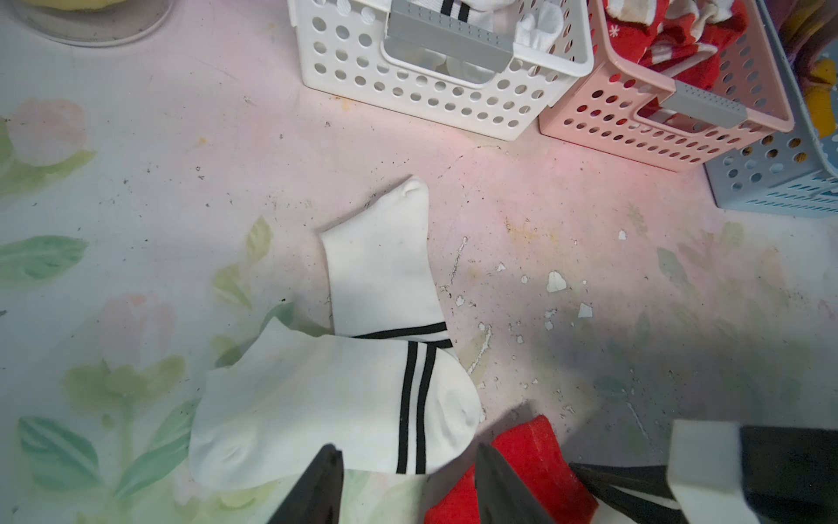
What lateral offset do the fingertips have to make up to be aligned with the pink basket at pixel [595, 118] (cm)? Roughly 16.8 cm right.
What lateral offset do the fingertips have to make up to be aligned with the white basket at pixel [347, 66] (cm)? Roughly 4.5 cm left.
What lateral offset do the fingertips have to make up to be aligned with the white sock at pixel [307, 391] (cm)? Roughly 6.3 cm left.
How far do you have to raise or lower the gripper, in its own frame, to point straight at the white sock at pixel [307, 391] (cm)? You'd move 5.2 cm down.
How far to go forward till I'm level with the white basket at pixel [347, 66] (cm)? 19.2 cm.
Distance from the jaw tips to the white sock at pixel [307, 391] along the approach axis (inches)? 2.8 in more.
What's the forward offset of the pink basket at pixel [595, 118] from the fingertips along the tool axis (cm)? Still 23.5 cm.
